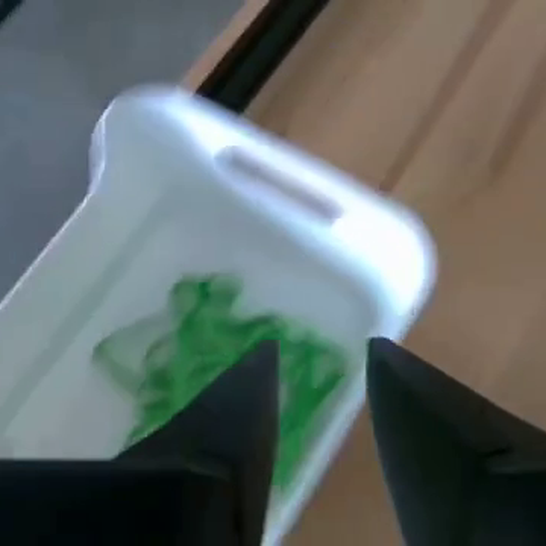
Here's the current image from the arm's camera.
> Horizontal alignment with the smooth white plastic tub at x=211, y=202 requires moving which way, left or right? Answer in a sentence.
With the gripper as reference, the smooth white plastic tub at x=211, y=202 sits to the left.
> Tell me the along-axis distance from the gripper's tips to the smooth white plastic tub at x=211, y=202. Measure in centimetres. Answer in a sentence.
Measured along the approach axis, the fingertips are short of the smooth white plastic tub at x=211, y=202 by 14.7cm.
